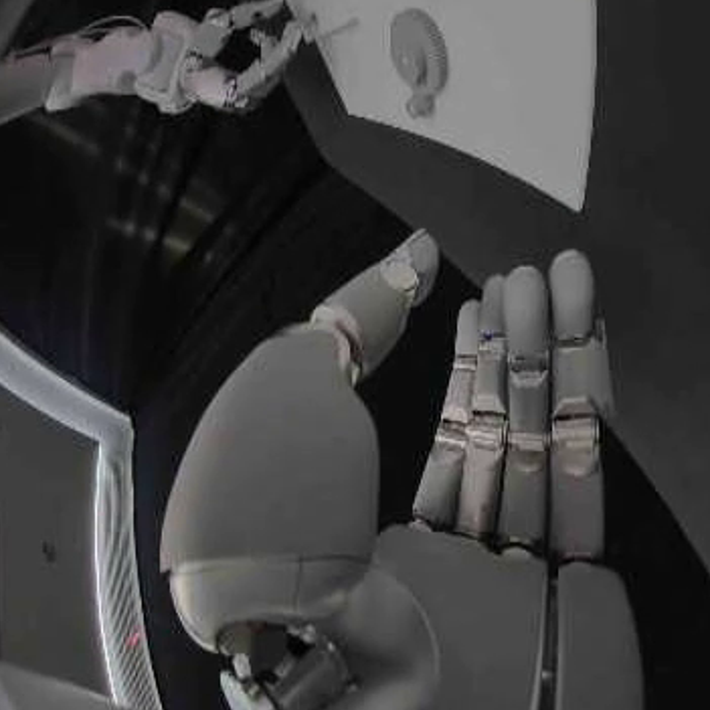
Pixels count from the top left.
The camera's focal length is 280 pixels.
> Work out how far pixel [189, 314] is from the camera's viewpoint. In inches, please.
68.5 in or so.
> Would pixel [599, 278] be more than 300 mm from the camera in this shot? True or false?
False.
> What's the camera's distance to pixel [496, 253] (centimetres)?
Pixel [496, 253] sits about 28.4 cm away.
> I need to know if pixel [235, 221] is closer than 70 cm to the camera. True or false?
False.
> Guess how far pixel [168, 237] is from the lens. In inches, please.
Looks like 55.6 in.
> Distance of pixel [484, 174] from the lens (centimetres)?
Estimated at 21.9 cm.
